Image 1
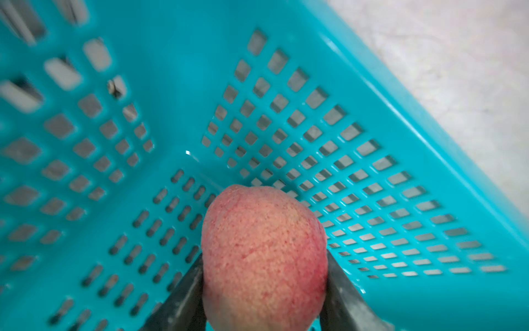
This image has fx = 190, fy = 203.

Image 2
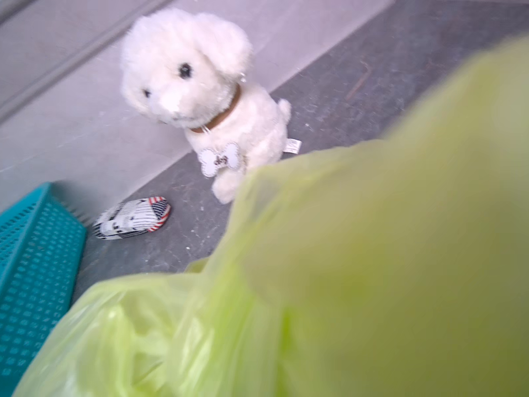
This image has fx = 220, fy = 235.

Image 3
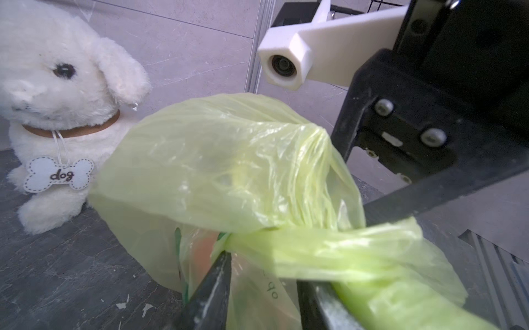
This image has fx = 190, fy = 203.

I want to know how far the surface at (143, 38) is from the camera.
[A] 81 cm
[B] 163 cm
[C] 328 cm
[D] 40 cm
[D] 40 cm

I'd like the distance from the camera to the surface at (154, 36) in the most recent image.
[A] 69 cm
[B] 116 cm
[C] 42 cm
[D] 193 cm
[C] 42 cm

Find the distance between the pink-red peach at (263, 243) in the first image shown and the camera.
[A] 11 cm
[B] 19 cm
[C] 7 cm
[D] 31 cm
[C] 7 cm

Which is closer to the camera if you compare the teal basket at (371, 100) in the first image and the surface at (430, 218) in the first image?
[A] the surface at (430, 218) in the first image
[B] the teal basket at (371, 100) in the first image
[B] the teal basket at (371, 100) in the first image

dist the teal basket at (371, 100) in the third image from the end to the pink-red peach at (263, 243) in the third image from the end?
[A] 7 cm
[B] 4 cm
[A] 7 cm

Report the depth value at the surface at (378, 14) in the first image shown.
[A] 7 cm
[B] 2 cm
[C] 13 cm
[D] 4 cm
[A] 7 cm

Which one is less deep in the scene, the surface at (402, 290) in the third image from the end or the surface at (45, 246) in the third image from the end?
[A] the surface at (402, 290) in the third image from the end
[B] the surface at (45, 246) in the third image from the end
[B] the surface at (45, 246) in the third image from the end

